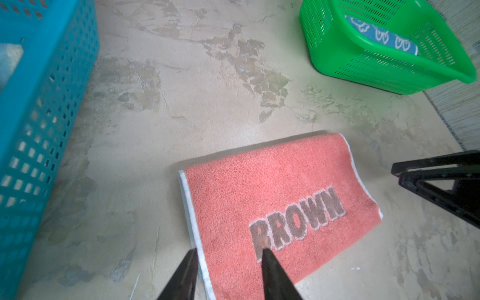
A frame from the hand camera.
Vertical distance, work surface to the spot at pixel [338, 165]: 15 mm
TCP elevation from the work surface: 107 mm
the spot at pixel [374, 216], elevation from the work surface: 17 mm
